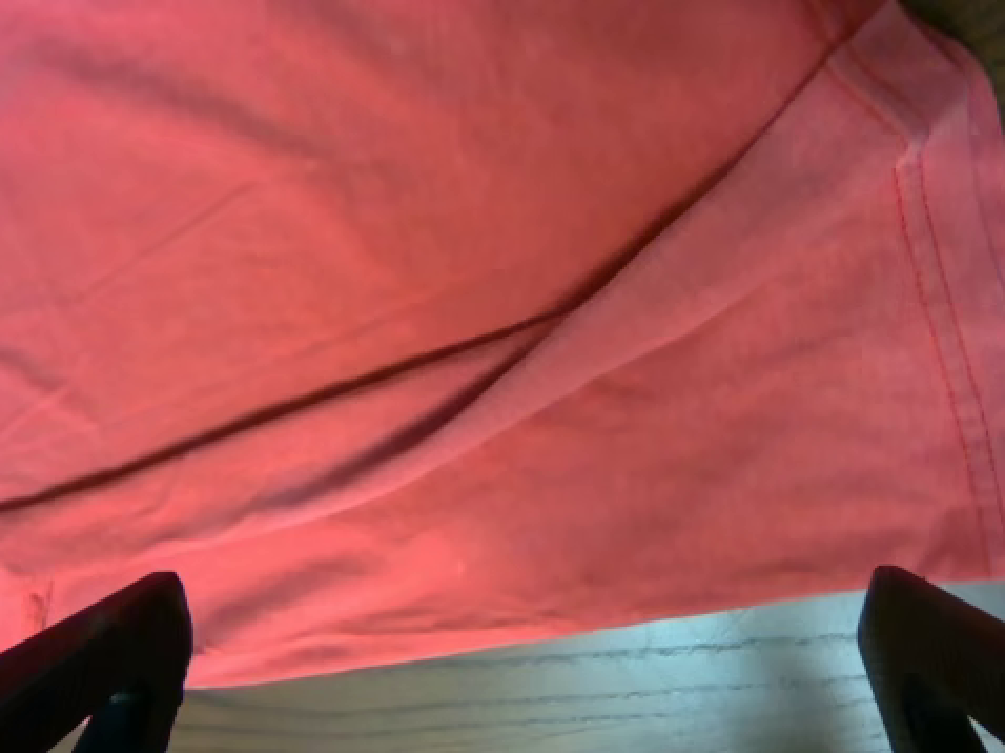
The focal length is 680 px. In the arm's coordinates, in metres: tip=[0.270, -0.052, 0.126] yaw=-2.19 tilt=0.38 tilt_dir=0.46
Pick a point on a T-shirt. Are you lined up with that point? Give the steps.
T-shirt: at (476, 322)
Spot straight below the gripper: (666, 383)
Offset right in the image ≈ -0.068 m
Offset up in the image ≈ 0.016 m
Image right, in the arm's axes = (cos(yaw), sin(yaw)) = (cos(-2.19), sin(-2.19)) = (-0.580, -0.814)
Image up, in the arm's axes = (-sin(yaw), cos(yaw)) = (0.814, -0.580)
Move = offset right · image right + offset up · image up = -0.068 · (-0.580, -0.814) + 0.016 · (0.814, -0.580) = (0.052, 0.046) m
New position = tip + move = (0.270, -0.052) + (0.052, 0.046) = (0.322, -0.006) m
Length of the move = √(0.052² + 0.046²) = 0.069 m
Lined up (within 0.02 m)? 0.069 ≥ 0.02, so no
